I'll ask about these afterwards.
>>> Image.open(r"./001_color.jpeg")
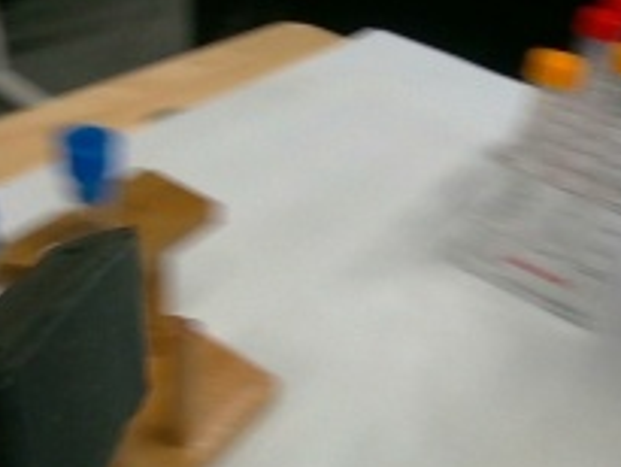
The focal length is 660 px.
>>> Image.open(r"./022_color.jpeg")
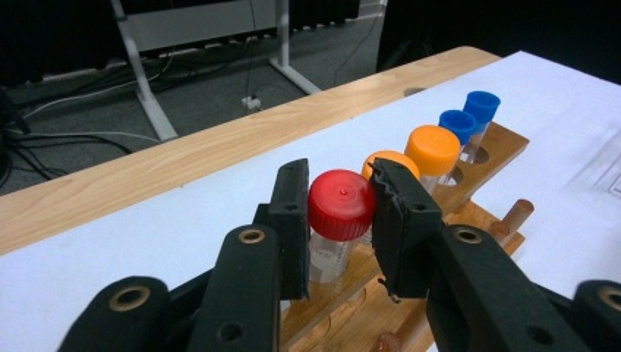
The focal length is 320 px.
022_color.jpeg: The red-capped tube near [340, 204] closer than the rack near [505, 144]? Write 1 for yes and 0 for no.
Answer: 1
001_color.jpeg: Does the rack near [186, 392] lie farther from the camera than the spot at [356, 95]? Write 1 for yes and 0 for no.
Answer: 0
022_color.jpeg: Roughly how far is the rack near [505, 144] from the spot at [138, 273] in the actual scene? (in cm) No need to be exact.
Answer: 26 cm
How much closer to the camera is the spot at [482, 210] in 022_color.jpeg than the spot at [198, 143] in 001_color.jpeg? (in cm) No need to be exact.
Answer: 18 cm
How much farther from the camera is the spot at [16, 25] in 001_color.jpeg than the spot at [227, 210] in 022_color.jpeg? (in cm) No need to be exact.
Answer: 182 cm
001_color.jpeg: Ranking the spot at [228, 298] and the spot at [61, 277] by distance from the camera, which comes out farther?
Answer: the spot at [228, 298]
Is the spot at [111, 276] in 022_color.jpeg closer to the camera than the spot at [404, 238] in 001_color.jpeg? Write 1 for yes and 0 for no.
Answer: 1
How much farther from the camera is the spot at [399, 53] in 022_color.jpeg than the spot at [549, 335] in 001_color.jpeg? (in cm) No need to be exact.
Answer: 117 cm
